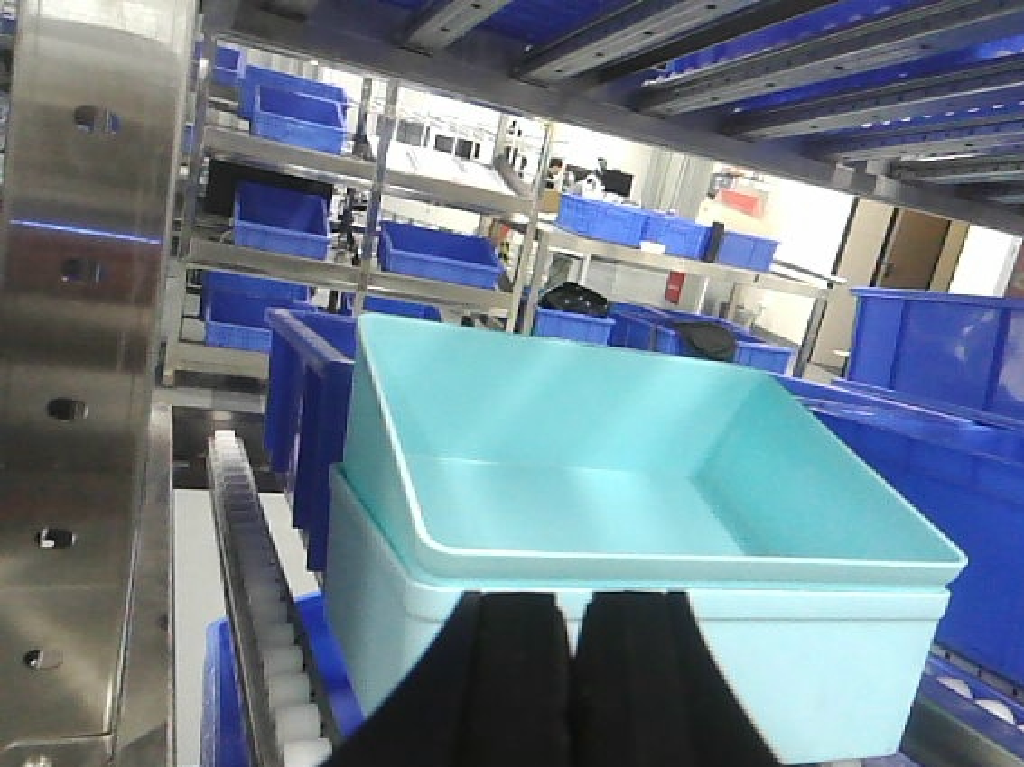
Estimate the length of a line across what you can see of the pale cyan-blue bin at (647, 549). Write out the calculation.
Actual span ~ 35.5 cm
Opposite edges: (335, 507), (944, 589)
Apparent span = sqrt((944 - 335)**2 + (589 - 507)**2) = 614 px
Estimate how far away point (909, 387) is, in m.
1.34
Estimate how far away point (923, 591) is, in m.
0.51
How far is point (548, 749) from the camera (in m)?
0.09
